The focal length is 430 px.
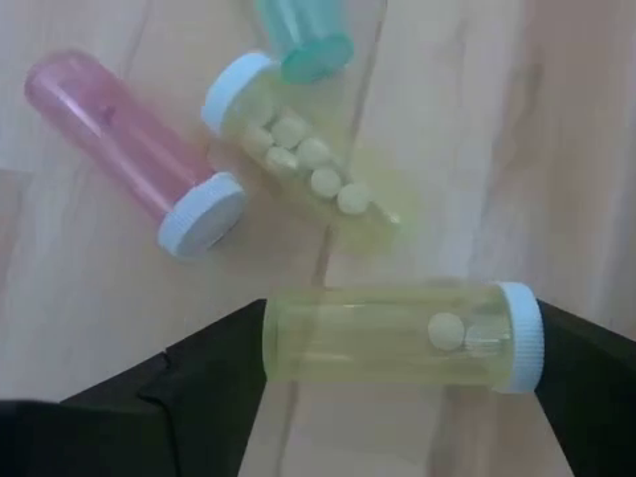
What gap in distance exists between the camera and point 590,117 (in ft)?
0.438

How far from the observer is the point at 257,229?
0.137 metres

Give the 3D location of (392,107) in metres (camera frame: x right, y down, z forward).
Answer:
(0.024, -0.042, 0.137)

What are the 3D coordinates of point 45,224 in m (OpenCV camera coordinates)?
(-0.084, -0.004, 0.140)

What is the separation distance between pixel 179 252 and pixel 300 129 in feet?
0.169

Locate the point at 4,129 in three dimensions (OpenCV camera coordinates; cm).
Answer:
(-9.8, -3.4, 14.3)

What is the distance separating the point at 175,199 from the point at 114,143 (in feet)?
0.085

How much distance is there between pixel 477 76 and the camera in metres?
0.136

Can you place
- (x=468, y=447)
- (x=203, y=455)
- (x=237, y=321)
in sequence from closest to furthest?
(x=203, y=455), (x=237, y=321), (x=468, y=447)

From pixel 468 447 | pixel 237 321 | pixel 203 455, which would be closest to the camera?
pixel 203 455

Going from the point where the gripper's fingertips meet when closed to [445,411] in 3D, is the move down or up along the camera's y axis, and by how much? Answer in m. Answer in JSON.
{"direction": "down", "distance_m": 0.034}

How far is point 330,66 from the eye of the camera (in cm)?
13.3

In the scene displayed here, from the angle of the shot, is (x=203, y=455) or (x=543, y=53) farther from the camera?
(x=543, y=53)

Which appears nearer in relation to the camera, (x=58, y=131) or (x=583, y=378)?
(x=583, y=378)

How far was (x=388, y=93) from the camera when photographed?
137mm

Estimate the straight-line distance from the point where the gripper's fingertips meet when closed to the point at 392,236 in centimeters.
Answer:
3.3

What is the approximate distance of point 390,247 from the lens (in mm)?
134

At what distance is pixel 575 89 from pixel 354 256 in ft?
0.300

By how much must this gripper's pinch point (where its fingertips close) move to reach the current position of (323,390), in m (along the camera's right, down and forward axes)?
(-0.018, 0.027, 0.024)

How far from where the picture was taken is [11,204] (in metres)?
0.141

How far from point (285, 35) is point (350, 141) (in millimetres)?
36

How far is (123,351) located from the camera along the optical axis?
13.6 cm

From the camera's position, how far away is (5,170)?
142 millimetres

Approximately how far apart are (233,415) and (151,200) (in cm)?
6.7

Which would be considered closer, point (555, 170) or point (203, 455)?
point (203, 455)

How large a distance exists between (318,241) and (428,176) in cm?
4.1

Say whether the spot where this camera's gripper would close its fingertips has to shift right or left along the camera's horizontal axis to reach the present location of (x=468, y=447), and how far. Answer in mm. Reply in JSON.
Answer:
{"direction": "right", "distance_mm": 27}
